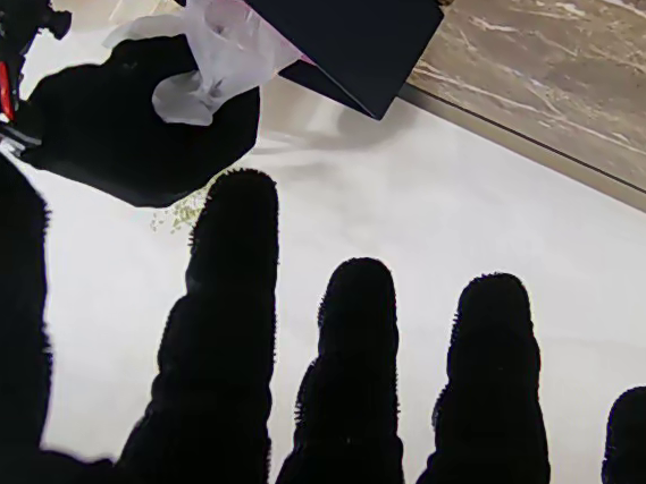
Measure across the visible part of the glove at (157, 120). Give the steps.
Actual size ≈ 12.1 cm
Endpoints: (46, 78), (245, 153)
Size in pixels = √((245 − 46)² + (153 − 78)²) = 213 px
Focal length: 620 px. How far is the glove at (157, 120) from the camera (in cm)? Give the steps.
Distance = focal length × actual size ÷ size in pixels = 620 × 12.1 ÷ 213 = 35.2 cm
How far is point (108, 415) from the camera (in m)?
0.751
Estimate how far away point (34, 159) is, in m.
0.346
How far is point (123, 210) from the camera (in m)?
0.820
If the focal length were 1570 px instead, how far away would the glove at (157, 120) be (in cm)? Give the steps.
Distance = focal length × actual size ÷ size in pixels = 1570 × 12.1 ÷ 213 = 89.2 cm
